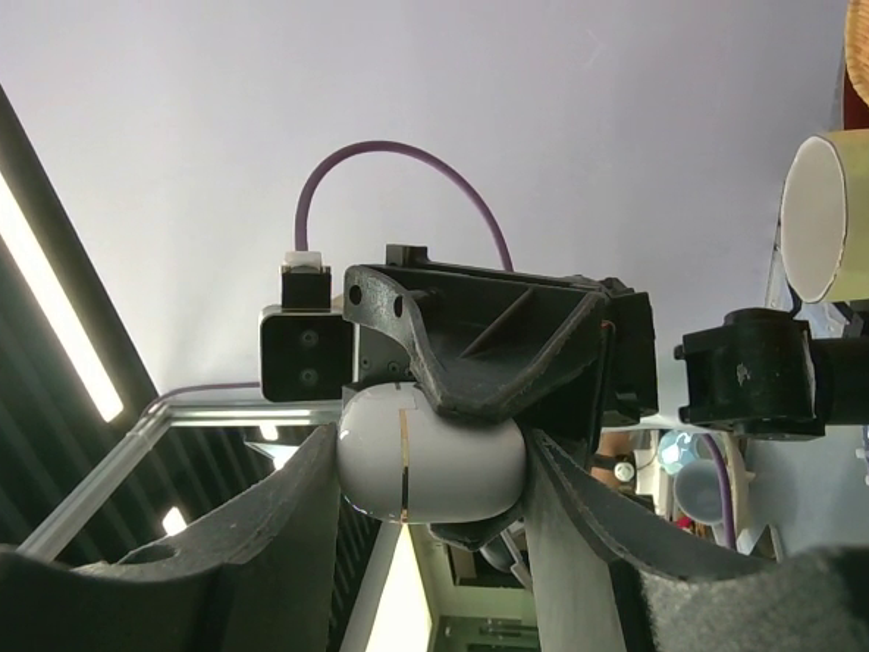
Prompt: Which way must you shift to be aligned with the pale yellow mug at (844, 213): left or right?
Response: Right

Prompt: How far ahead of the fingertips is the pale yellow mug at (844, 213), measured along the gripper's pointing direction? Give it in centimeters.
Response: 13.1cm

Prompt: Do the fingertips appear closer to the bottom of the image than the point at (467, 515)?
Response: No

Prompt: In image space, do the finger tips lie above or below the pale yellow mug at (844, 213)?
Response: Below

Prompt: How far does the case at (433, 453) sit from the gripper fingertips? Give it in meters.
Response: 0.027m

